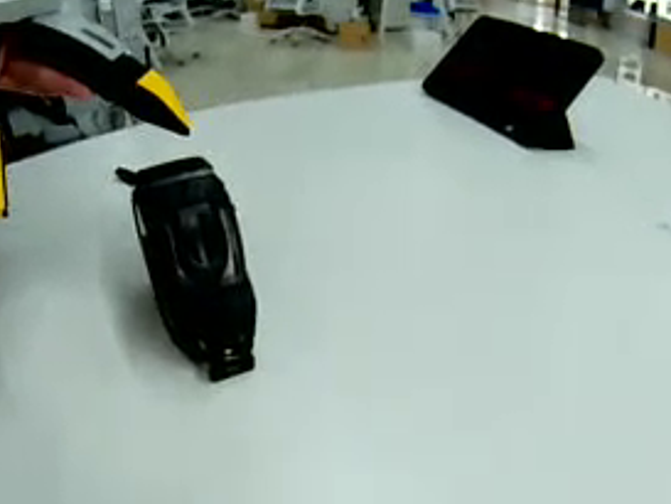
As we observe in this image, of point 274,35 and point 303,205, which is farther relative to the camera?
point 274,35

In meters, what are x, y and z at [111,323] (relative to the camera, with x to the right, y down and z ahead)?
(-0.125, 0.039, 0.272)

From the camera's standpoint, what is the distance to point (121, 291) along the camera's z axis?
29.6 centimetres

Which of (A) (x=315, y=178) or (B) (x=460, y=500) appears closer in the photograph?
(B) (x=460, y=500)

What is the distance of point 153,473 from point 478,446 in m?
0.141

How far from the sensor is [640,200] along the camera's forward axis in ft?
1.429

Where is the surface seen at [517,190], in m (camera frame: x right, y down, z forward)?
(0.156, -0.054, 0.425)

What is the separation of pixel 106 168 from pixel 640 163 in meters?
0.565

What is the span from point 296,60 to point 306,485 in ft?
12.407

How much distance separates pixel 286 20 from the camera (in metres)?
4.452

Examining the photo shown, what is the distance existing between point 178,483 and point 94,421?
0.056 m

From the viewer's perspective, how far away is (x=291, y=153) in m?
0.472

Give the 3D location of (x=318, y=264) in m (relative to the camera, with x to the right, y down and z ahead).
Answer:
(-0.011, 0.008, 0.322)

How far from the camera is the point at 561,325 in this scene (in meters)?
0.282

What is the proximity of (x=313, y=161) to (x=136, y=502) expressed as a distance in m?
0.336

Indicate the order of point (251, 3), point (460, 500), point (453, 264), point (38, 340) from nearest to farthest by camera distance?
point (460, 500), point (38, 340), point (453, 264), point (251, 3)

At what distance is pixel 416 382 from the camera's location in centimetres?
24.3

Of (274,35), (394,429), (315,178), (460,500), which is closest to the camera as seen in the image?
(460,500)

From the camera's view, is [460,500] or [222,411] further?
[222,411]

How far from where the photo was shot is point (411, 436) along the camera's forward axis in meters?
0.216

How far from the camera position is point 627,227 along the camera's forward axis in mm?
388

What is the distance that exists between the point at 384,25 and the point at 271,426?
4.543m

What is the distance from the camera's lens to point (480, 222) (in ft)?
1.229
